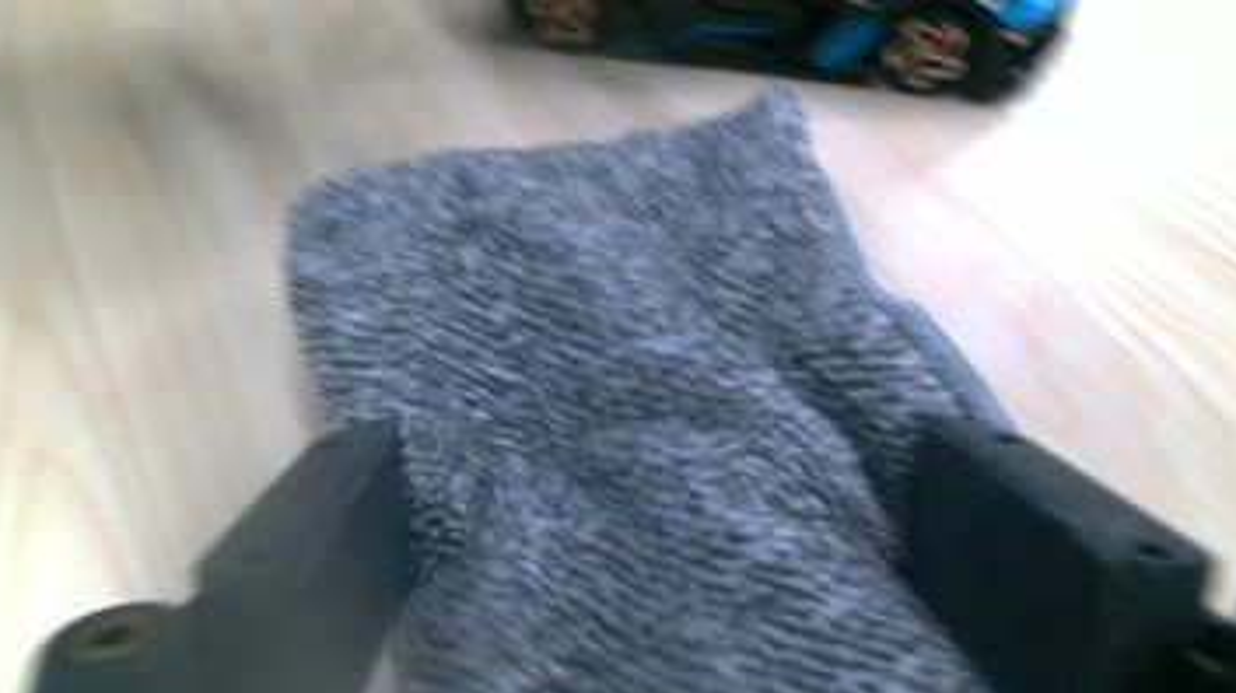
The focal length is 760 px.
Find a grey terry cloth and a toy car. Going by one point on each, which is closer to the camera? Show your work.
Grey terry cloth: pixel (610, 316), depth: about 11.1 cm
Toy car: pixel (961, 47), depth: about 17.5 cm
Comparison: 11.1 < 17.5
Closer to the camera: grey terry cloth
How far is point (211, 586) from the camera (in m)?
0.065
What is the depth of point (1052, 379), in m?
0.138
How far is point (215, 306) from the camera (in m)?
0.163
